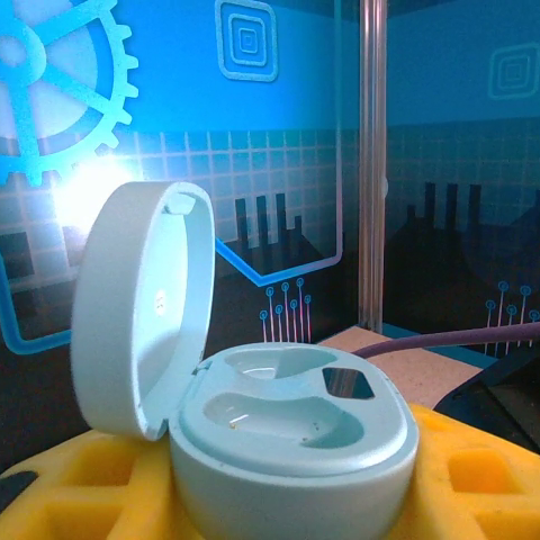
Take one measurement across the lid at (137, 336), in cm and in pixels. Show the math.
Physical size ≈ 3.6 cm
Opposite edges: (122, 434), (161, 182)
Size in pixels = √((161 − 122)² + (434 − 182)²) = 255 px
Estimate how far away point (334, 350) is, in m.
0.097
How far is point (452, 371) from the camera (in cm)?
72.7
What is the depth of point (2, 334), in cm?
51.5
